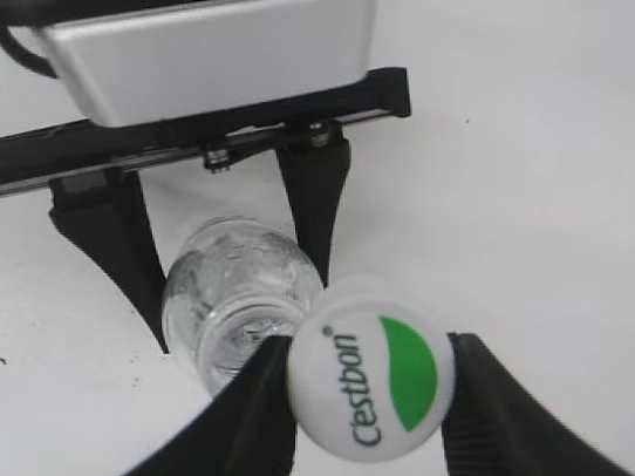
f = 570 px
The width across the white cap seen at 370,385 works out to 0.030 m.
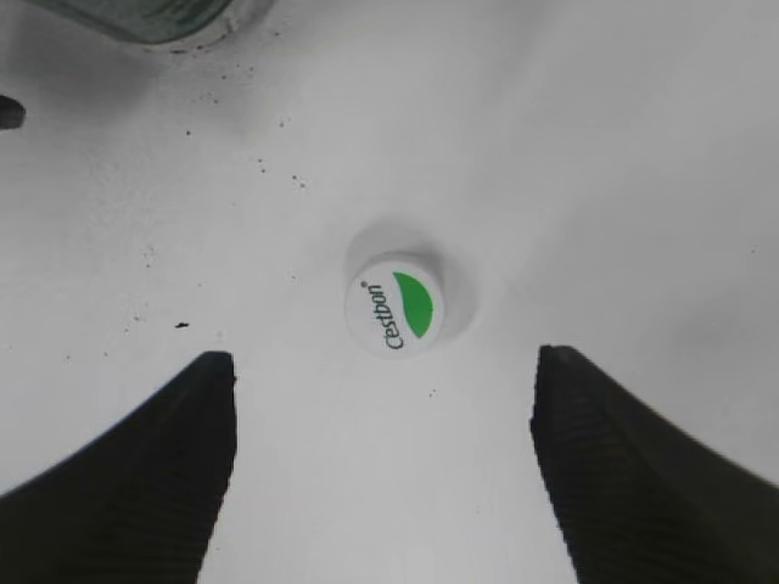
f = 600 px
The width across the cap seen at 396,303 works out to 0.029 m.
